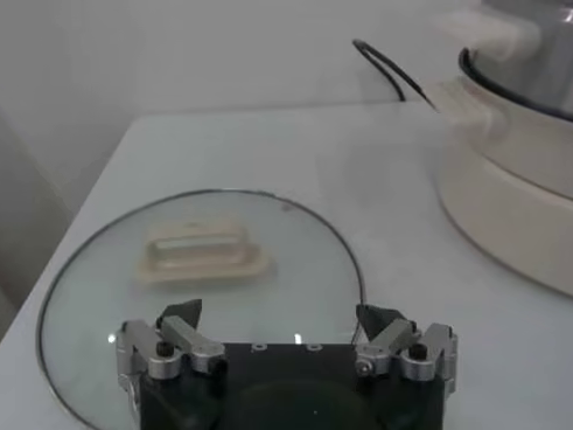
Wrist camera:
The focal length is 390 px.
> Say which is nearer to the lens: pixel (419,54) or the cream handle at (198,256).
cream handle at (198,256)
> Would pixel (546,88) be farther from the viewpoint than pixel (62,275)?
No
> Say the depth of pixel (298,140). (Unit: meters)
0.560
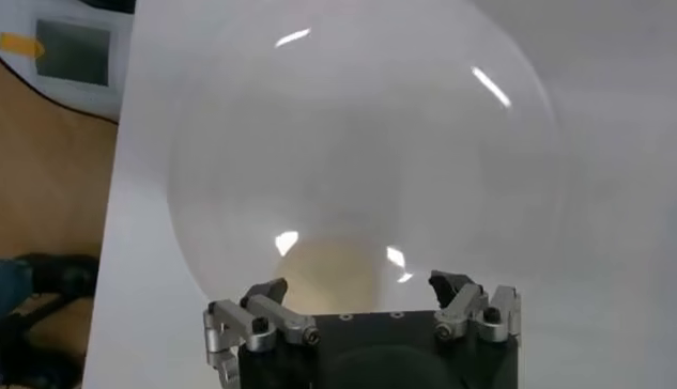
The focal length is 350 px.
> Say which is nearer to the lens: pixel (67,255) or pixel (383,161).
pixel (383,161)
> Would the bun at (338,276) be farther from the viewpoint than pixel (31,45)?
No
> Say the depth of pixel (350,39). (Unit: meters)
0.291
